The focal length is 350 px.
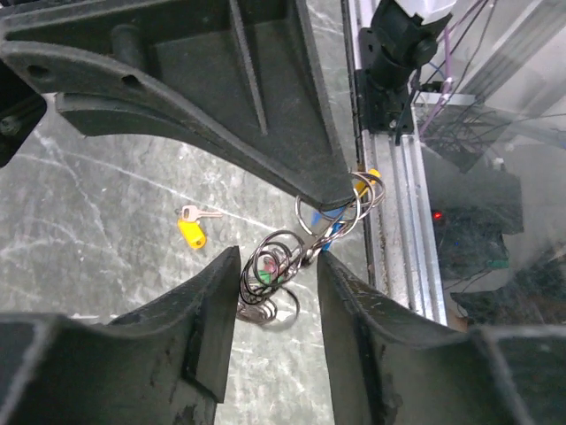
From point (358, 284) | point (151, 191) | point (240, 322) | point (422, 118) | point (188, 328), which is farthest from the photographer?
point (422, 118)

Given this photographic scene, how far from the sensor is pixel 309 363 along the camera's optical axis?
1.356 ft

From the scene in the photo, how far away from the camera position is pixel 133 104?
0.132 metres

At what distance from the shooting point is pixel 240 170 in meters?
0.484

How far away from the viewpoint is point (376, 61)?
51.4 cm

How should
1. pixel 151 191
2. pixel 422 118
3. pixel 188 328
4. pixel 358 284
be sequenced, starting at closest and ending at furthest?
pixel 188 328
pixel 358 284
pixel 151 191
pixel 422 118

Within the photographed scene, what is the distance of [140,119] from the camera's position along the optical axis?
140 millimetres

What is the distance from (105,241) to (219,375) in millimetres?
386

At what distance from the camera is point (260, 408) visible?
393 millimetres

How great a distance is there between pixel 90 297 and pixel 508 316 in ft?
1.756

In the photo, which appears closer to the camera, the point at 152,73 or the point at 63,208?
the point at 152,73

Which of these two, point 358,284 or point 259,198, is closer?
point 358,284

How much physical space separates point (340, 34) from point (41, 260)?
21.99 inches

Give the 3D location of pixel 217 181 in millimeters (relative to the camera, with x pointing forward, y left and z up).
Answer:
(475, 88, 46)

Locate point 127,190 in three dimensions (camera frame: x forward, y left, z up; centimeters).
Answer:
(45.9, 20.5, 3.2)

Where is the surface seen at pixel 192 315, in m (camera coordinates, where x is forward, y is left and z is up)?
(0.079, 0.021, -0.023)

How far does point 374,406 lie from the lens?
0.222ft

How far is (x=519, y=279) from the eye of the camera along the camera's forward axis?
476 millimetres

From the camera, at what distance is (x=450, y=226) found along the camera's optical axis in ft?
1.606

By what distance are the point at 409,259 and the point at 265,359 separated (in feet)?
0.746

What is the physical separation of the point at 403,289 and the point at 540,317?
0.635ft

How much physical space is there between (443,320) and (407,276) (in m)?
0.070

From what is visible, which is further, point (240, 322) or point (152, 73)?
point (240, 322)
